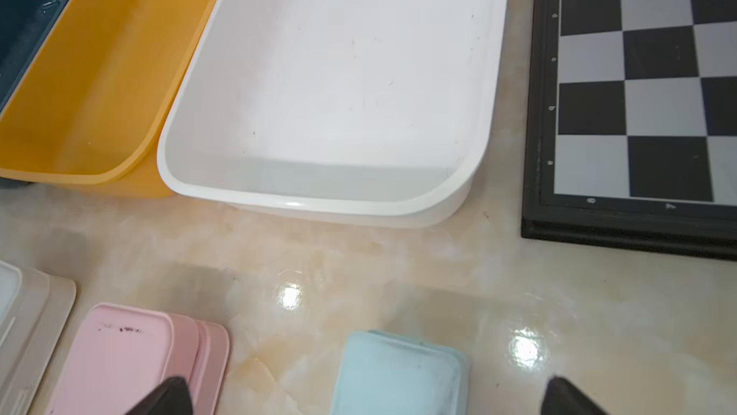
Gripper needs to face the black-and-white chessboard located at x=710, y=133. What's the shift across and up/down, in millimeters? right 183 millimetres and up 31 millimetres
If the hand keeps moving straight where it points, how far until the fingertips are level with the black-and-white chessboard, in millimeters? 127 millimetres
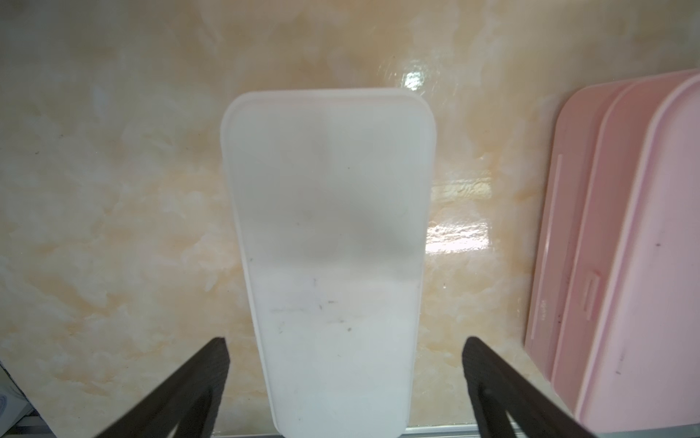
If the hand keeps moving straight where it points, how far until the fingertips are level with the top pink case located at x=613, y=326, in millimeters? 27 millimetres
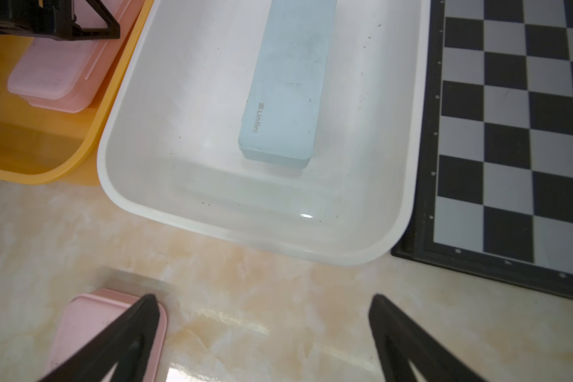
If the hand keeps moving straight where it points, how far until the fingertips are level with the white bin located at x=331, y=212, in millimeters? 127 millimetres
